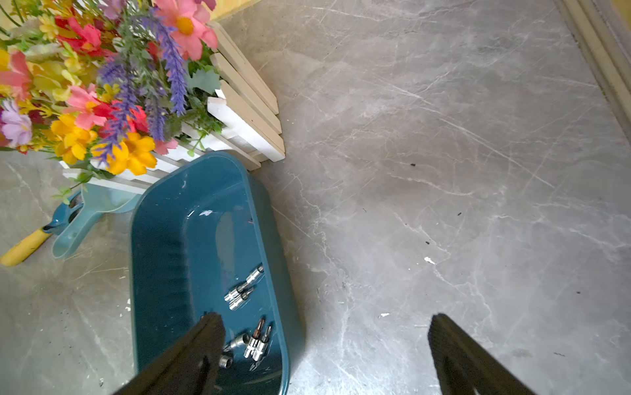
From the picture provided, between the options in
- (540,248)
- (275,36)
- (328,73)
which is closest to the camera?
(540,248)

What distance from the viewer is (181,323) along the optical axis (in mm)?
272

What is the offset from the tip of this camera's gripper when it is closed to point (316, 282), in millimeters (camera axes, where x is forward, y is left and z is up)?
(156, 7, -39)

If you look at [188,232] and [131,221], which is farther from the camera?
[188,232]

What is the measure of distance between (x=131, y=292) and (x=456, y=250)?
34.4cm

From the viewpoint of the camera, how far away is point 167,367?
0.224 ft

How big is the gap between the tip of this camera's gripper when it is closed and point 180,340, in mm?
53

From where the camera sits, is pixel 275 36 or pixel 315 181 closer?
pixel 315 181

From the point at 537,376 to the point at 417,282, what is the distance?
10.9cm

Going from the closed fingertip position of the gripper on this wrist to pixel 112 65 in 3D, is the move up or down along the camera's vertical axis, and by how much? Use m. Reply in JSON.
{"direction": "up", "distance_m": 0.121}

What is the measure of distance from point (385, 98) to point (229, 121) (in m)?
0.183

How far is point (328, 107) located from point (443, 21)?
0.551 ft

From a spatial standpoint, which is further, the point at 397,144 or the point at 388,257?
the point at 397,144

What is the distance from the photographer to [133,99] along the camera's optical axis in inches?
4.81

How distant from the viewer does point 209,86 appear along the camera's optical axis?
184 millimetres

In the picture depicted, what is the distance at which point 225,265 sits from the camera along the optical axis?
0.287 metres

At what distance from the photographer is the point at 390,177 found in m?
0.252

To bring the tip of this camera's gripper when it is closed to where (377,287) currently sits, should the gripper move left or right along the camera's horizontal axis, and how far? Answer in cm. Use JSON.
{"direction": "right", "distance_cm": 5.6}

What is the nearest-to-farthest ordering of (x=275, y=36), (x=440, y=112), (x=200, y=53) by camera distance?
1. (x=200, y=53)
2. (x=440, y=112)
3. (x=275, y=36)

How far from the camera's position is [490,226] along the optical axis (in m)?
0.214

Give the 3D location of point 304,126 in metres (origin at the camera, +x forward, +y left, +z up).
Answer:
(0.299, 0.025, 0.090)

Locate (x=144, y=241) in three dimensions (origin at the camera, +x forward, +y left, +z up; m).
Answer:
(0.269, 0.216, -0.049)

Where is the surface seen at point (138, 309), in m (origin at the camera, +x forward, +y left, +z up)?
(0.238, 0.198, -0.112)

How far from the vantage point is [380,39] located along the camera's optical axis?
29.2 centimetres

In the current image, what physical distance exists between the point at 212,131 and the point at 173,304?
0.669 ft

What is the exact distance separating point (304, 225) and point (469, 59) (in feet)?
0.854

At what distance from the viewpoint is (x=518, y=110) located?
0.228 m
